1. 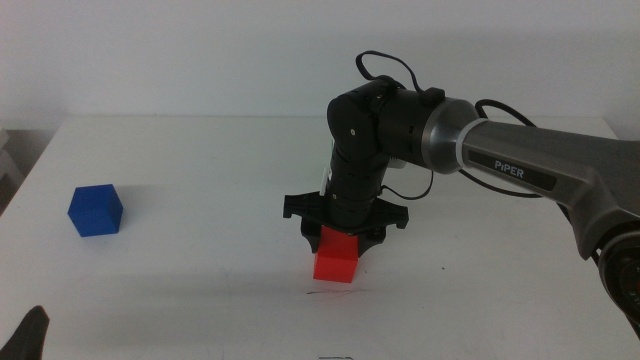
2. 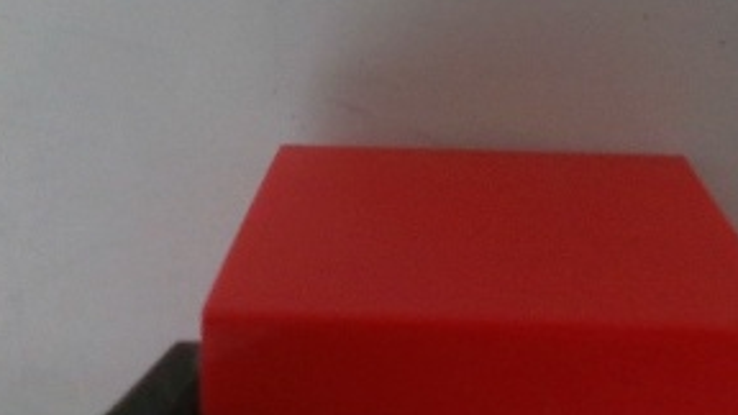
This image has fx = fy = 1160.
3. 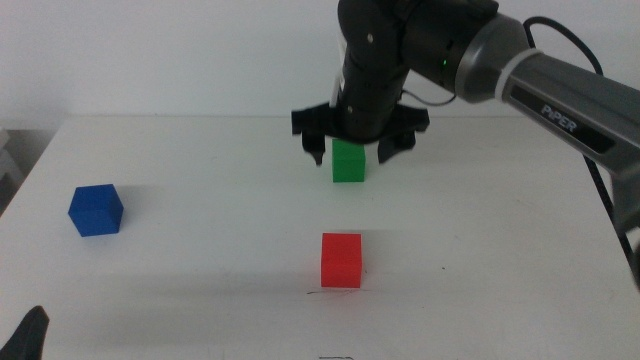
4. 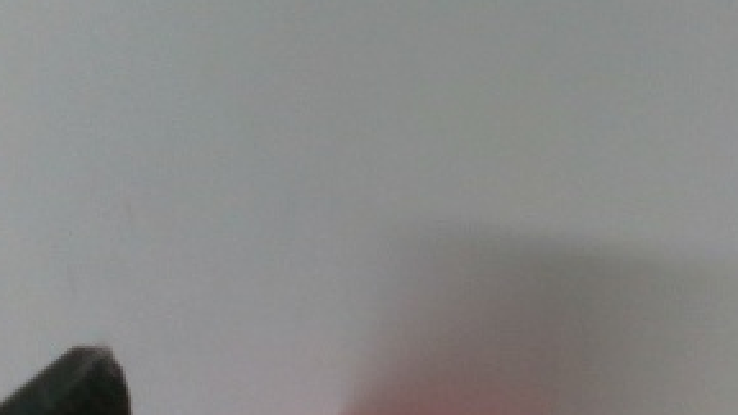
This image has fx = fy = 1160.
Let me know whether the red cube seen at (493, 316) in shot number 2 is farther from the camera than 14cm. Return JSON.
{"estimate": false}

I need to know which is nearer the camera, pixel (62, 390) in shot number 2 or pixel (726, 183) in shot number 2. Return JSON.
{"estimate": "pixel (726, 183) in shot number 2"}

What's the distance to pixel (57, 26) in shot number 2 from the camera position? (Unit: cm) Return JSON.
{"estimate_cm": 14.0}

